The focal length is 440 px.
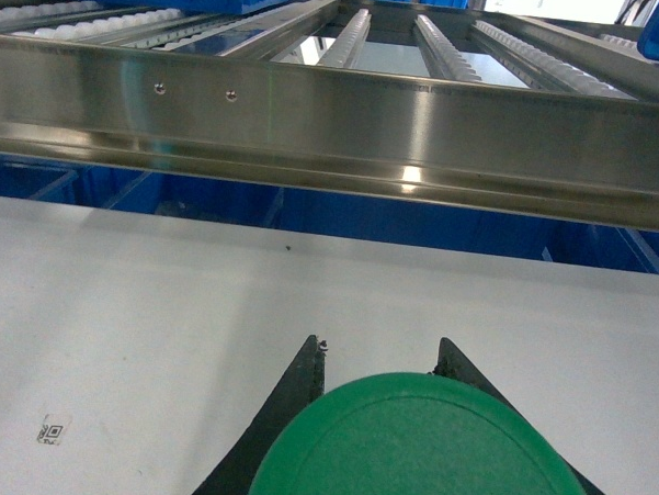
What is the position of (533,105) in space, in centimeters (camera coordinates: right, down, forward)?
(14.6, -10.1, 31.5)

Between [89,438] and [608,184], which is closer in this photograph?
[89,438]

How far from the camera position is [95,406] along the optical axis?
0.304m

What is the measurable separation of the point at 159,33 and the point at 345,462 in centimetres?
73.8

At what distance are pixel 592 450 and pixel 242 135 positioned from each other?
34.9 centimetres

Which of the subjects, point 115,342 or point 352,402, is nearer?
point 352,402

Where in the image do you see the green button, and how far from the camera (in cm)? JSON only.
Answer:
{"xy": [417, 446], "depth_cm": 6.8}

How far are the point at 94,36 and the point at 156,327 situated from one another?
40.3 cm

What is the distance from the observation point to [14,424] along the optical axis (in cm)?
29.3

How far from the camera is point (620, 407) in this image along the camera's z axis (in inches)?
13.04

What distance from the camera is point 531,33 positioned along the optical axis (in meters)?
0.932

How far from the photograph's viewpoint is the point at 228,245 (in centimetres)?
43.6

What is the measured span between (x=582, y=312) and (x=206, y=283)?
34.3cm

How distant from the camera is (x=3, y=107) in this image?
14.56 inches

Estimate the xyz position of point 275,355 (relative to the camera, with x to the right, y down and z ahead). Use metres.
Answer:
(-0.042, 0.084, 0.344)

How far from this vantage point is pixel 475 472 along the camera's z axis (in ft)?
0.224

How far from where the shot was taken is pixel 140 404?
1.008 feet

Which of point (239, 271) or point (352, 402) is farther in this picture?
point (239, 271)
